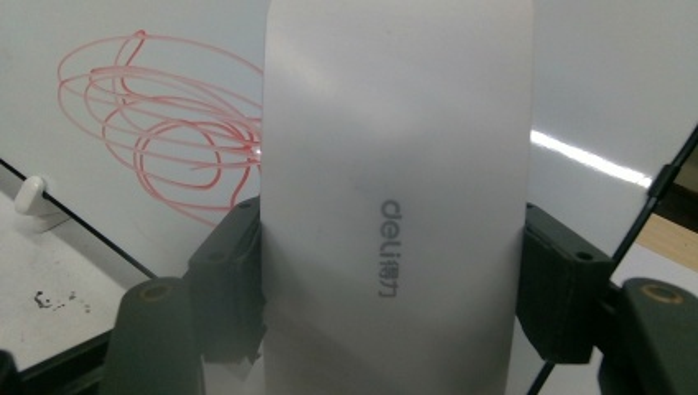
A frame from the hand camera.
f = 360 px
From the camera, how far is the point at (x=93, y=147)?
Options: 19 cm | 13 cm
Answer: 19 cm
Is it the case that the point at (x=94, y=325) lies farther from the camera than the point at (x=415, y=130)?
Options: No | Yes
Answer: Yes
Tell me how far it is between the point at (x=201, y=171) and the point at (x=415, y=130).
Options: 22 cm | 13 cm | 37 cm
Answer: 13 cm
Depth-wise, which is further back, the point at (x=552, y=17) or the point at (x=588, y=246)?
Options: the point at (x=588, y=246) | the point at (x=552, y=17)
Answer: the point at (x=552, y=17)
